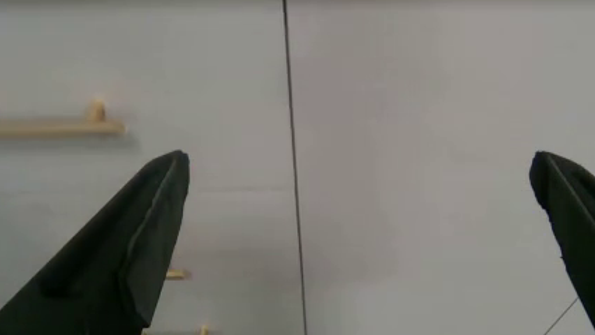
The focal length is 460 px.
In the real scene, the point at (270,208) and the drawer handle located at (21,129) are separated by 9.0 inches, point to point.
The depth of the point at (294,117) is 15.1 inches.
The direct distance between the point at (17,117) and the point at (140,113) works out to 3.8 inches.
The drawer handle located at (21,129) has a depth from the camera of 14.4 inches.
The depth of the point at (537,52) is 12.7 inches.
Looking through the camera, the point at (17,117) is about 14.9 inches away.
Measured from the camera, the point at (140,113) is 14.9 inches away.
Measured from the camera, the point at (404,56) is 13.1 inches away.
